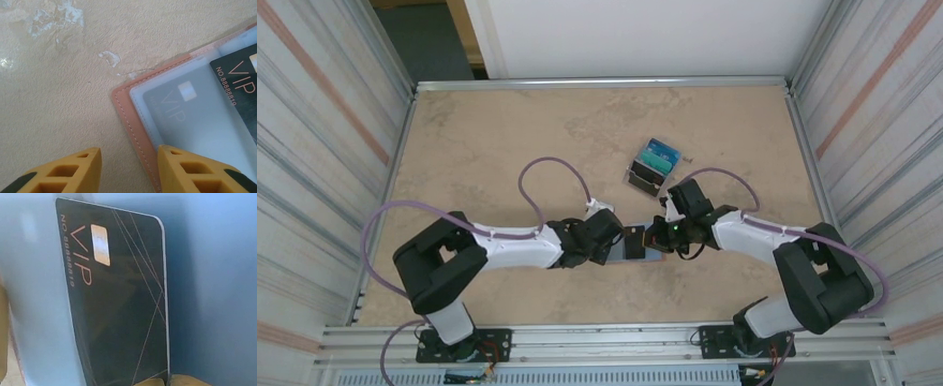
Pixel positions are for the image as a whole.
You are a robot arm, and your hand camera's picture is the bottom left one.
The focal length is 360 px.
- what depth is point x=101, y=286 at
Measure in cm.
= 10.8
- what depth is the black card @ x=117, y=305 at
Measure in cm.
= 10.4
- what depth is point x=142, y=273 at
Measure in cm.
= 9.3
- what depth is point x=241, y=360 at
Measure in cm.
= 8.9
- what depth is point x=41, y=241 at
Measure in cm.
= 13.4
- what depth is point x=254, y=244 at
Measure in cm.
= 7.5
